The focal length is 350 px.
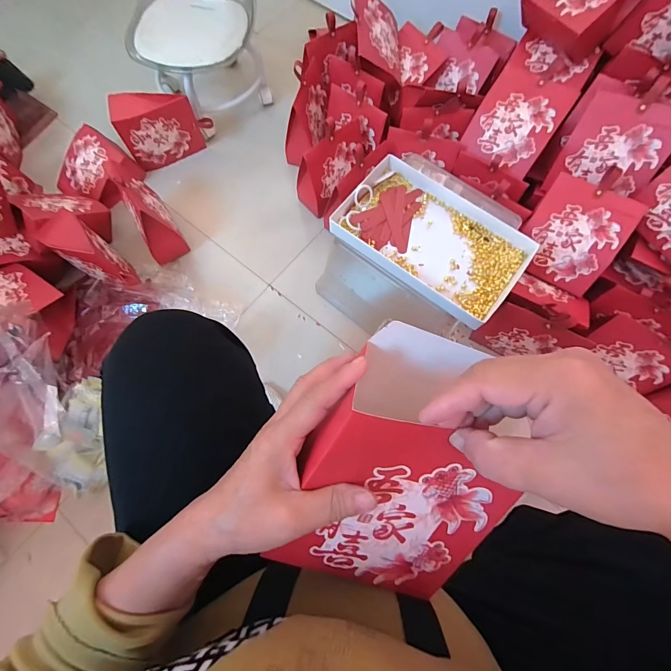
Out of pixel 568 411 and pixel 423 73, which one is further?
pixel 423 73

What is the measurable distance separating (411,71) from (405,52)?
5.1 cm

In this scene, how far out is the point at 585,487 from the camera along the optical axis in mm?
159

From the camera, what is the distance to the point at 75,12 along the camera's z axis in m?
1.035

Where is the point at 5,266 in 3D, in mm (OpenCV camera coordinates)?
(-642, -136, 666)

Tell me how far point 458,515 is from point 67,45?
4.976 feet

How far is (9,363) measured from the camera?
0.468 metres

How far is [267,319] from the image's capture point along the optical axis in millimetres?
764

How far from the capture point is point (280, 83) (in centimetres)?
97.7

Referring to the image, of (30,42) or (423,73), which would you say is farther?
(30,42)

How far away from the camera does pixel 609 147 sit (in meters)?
0.620

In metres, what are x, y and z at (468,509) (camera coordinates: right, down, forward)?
(0.094, 0.123, 0.254)

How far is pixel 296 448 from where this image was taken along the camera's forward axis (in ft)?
0.747

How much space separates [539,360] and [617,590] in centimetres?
37.7

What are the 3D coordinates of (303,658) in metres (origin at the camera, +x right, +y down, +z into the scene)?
(-0.019, 0.187, 0.204)

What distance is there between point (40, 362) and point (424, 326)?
670 millimetres

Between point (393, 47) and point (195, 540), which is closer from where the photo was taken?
point (195, 540)

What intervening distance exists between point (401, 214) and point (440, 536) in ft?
1.596

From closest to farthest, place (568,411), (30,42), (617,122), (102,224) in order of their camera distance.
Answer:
(568,411) < (617,122) < (102,224) < (30,42)

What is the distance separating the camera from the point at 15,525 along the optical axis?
0.625 meters

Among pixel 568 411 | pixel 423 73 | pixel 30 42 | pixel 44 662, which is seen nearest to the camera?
pixel 568 411

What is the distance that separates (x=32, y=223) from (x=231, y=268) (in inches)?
15.02

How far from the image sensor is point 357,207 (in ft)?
1.964
